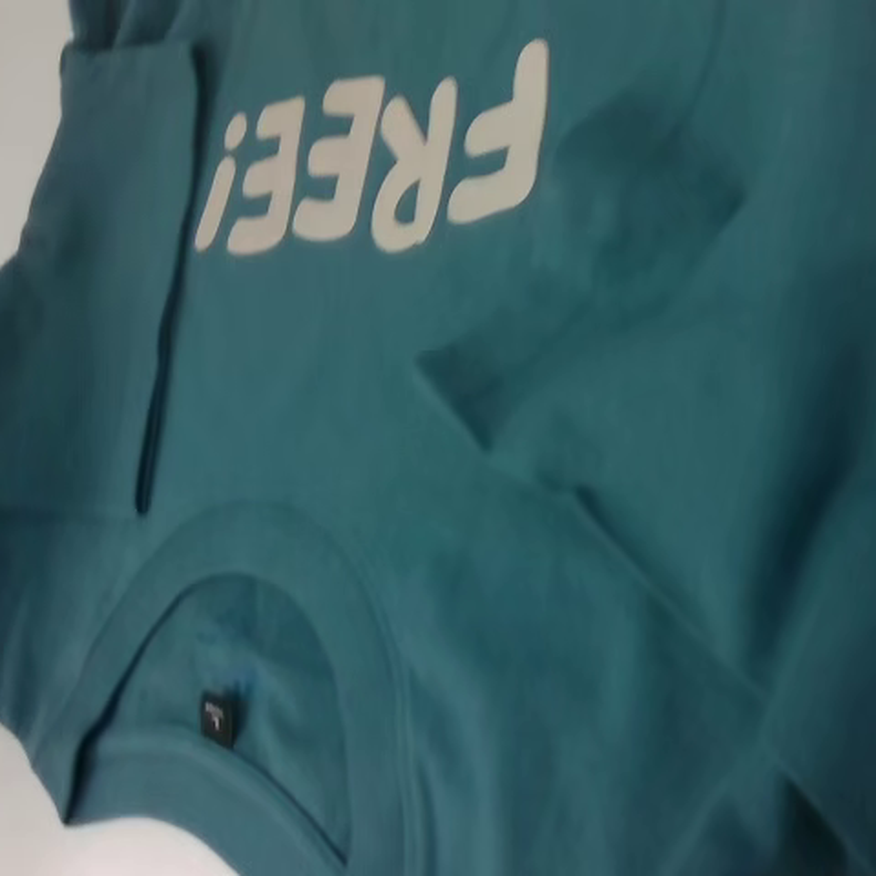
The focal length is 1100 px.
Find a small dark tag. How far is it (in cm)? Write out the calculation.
Position in the image: (219, 710)
Opposite edges: (218, 694), (218, 743)
Size in pixels = 743 - 694 = 49 px
True size ≈ 1.4 cm
Distance = focal length * true size / size in pixels = 1100 * 1.4 / 49 = 31.4 cm
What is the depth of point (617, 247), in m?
0.252
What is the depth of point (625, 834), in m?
0.221
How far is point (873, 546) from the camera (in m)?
0.188
